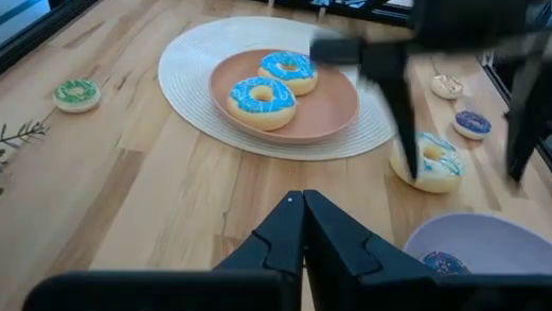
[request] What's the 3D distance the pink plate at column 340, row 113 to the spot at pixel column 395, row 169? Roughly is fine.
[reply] That's roughly 103 mm.
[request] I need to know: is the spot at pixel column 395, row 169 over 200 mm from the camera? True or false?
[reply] true
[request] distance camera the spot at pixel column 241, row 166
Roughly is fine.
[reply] Roughly 376 mm from the viewpoint.
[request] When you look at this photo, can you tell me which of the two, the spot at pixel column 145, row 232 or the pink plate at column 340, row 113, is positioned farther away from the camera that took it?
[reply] It would be the pink plate at column 340, row 113.
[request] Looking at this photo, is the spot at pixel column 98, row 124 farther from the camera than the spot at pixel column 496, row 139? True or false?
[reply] false
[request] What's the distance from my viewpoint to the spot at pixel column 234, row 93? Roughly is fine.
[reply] The depth is 407 mm.
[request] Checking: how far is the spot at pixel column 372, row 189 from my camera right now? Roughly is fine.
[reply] It's about 380 mm away.
